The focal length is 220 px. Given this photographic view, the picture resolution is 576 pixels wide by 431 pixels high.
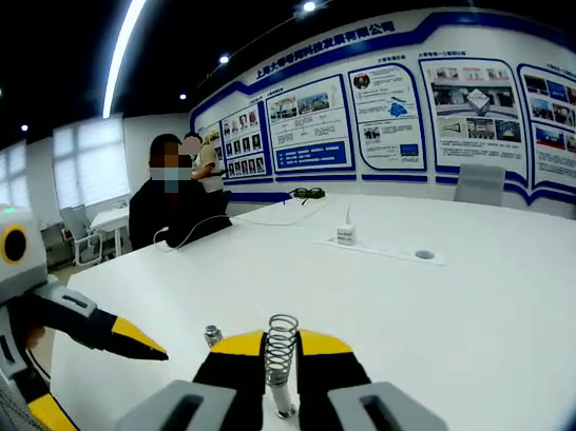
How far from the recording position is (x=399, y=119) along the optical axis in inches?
68.51

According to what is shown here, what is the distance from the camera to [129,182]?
3.53m

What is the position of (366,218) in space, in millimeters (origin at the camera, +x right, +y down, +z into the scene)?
(237, 8, 640)

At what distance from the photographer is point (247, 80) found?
285.5cm

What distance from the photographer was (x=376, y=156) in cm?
202.0

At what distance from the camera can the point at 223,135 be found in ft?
11.65

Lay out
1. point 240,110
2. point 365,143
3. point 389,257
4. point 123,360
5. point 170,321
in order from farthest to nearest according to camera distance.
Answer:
point 240,110 → point 365,143 → point 389,257 → point 170,321 → point 123,360

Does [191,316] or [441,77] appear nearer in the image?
[191,316]

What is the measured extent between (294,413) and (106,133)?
4.93m

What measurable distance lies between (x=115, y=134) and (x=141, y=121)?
63.7 cm

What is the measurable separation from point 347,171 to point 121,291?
226.4 centimetres

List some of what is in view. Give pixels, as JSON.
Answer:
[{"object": "spring", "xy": [281, 349]}]

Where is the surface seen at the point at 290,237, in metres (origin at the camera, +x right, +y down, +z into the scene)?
(0.007, 0.055, 0.552)

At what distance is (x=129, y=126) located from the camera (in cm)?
338.8

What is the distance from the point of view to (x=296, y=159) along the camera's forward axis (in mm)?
2687

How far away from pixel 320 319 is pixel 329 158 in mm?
2313

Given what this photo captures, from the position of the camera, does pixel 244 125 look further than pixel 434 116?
Yes

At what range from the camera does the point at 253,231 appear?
64.5cm
